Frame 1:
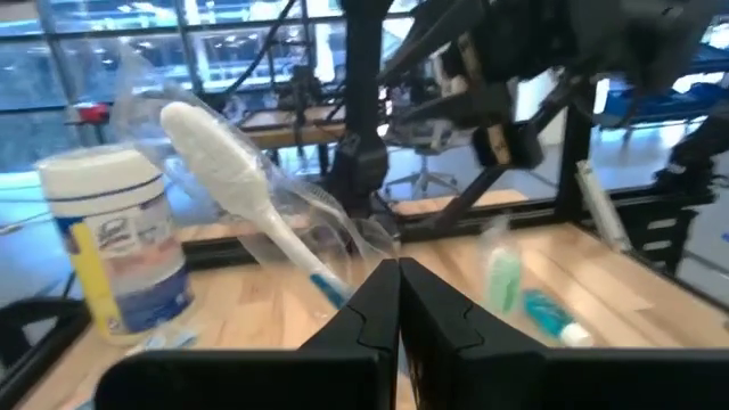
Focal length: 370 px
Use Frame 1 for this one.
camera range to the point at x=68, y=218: 35.8 centimeters
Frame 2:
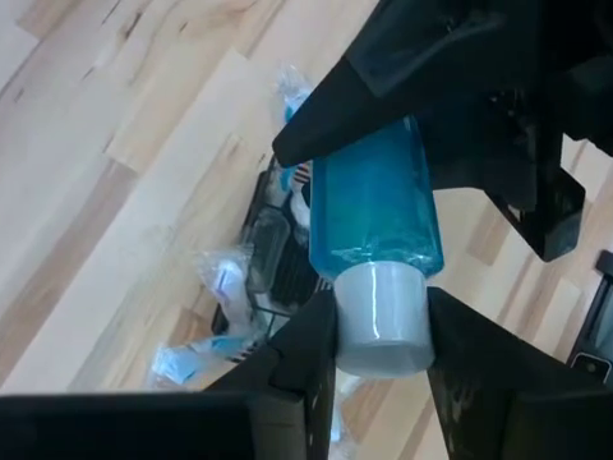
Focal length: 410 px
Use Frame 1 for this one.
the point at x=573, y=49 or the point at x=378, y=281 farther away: the point at x=573, y=49
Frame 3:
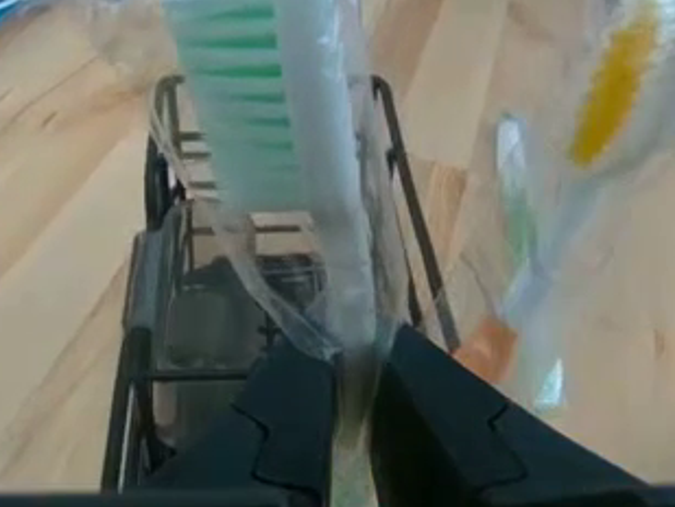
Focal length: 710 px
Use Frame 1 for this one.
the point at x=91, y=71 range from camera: 408.4 centimeters
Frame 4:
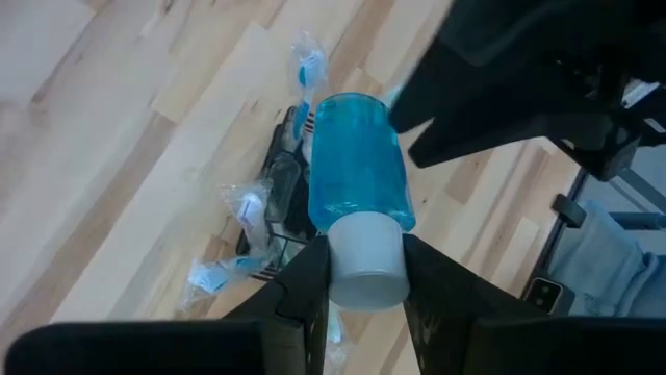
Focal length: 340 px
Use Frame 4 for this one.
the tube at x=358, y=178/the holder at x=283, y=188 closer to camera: the tube
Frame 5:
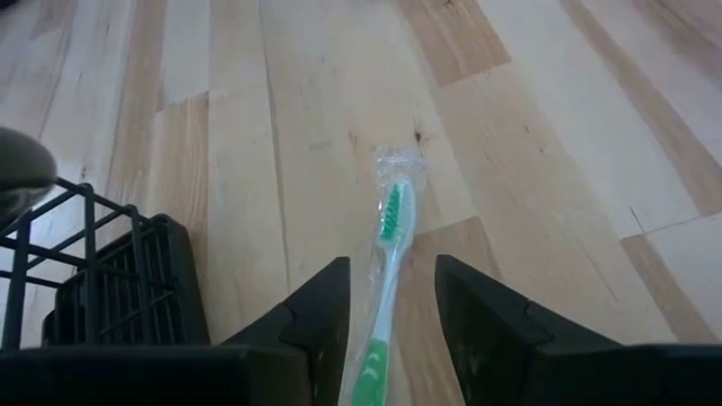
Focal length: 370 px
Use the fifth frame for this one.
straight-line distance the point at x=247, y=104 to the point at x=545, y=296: 15.7 centimeters
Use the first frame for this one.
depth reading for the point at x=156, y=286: 40.8 centimeters
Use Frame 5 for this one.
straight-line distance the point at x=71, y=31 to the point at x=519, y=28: 29.9 centimeters
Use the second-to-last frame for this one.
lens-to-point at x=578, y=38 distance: 10.3 centimeters
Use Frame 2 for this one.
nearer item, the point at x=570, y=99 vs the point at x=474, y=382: the point at x=474, y=382
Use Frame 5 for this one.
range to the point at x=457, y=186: 13.9 centimeters
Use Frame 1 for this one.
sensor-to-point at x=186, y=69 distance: 421.1 centimeters
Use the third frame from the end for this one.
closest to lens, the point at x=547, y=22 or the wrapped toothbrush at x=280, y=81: the wrapped toothbrush at x=280, y=81
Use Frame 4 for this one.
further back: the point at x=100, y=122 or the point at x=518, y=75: the point at x=100, y=122
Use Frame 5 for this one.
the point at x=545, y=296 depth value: 11.7 centimeters
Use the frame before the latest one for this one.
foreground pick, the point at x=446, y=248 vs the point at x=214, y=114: the point at x=214, y=114
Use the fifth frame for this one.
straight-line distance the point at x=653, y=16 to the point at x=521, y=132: 7.0 centimeters
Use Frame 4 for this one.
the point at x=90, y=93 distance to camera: 34.8 centimeters
